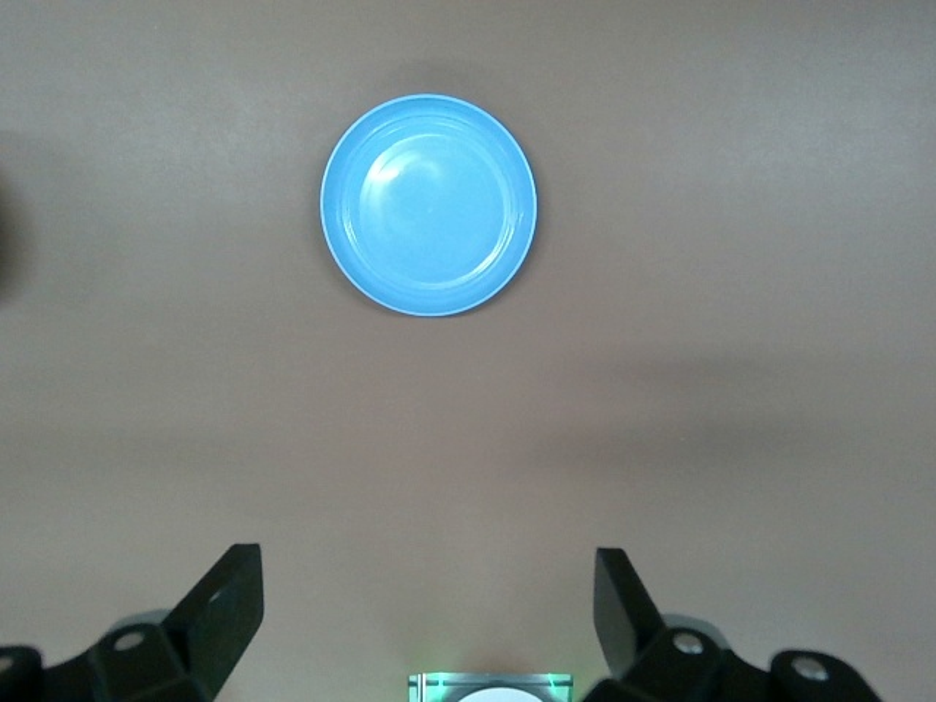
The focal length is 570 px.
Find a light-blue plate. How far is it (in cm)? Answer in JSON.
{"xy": [427, 183], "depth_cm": 53.5}
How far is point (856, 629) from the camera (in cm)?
64.9
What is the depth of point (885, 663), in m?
0.658
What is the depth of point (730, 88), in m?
0.526
